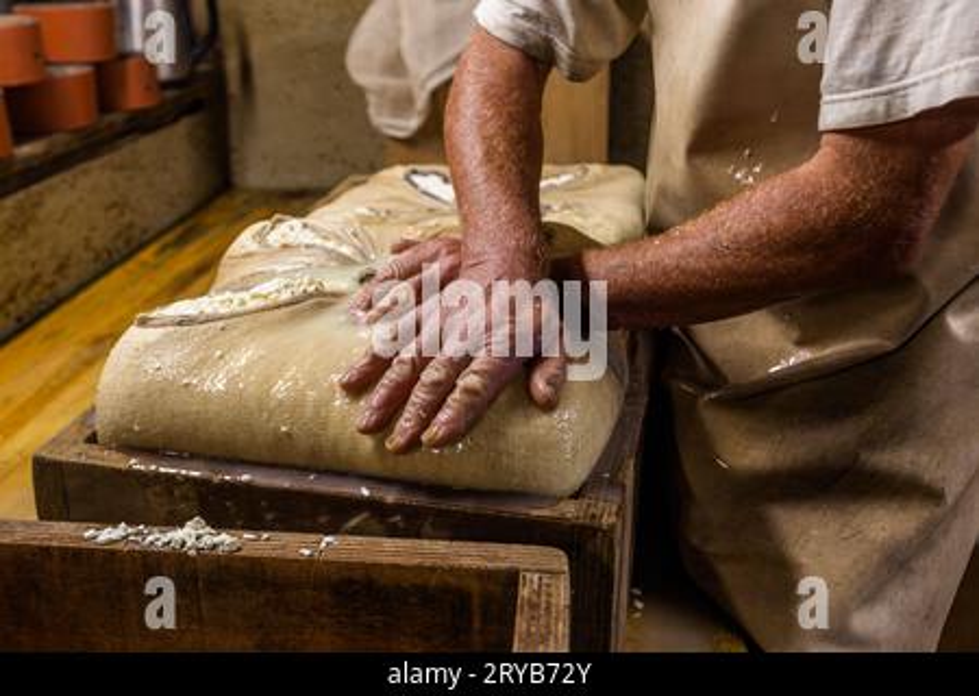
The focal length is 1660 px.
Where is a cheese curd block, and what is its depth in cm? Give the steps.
Position in the image: (310, 340)
Edge pixels: (101, 383), (614, 340)
Size in the image = √((614 - 101)² + (383 - 340)²) = 515 px
Actual size ≈ 37.1 cm
Distance = focal length × actual size / size in the image = 1660 × 37.1 / 515 = 119.6 cm
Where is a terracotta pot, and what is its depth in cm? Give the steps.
Position in the image: (55, 101)
Edge pixels: (11, 118), (96, 88)
Size in the image = √((96 - 11)² + (118 - 88)²) = 90 px
Actual size ≈ 11.0 cm
Distance = focal length × actual size / size in the image = 1660 × 11.0 / 90 = 202.9 cm
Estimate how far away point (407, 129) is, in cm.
212.0
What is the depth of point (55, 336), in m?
1.869
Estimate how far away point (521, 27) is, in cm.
135.7
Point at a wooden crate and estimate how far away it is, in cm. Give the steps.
Position in the image: (368, 505)
Edge pixels: (38, 475), (629, 527)
Size in the image = √((629 - 38)² + (527 - 475)²) = 593 px
Actual size ≈ 41.0 cm
Distance = focal length × actual size / size in the image = 1660 × 41.0 / 593 = 114.8 cm
